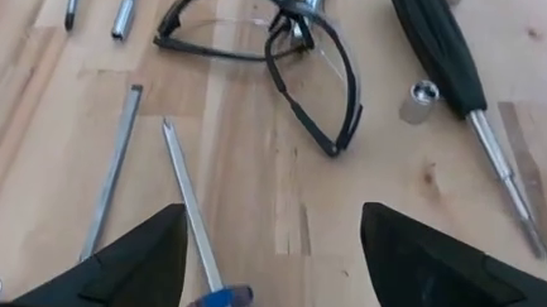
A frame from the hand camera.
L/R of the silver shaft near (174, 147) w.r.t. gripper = left
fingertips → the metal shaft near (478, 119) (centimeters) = 18
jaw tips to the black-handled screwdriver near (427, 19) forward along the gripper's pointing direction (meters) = 0.17
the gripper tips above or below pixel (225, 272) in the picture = above
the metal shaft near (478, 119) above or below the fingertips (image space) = above
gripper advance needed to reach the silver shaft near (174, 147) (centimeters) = 12
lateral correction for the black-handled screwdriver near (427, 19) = right
